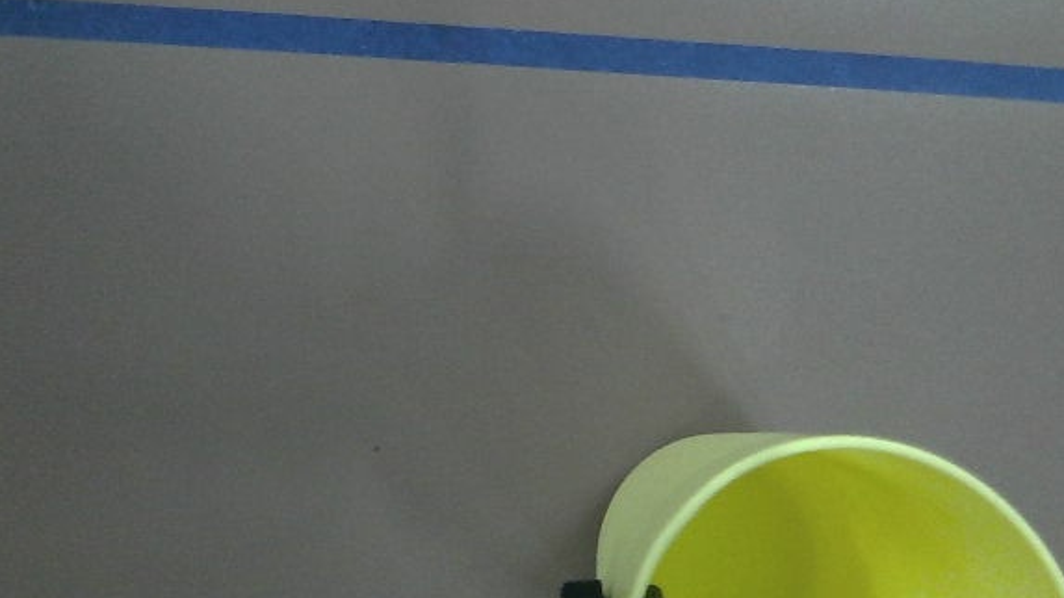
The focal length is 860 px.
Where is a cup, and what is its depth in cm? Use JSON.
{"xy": [836, 530], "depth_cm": 20.9}
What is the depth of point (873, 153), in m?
0.235
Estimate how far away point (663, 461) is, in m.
0.201
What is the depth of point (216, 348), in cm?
20.7
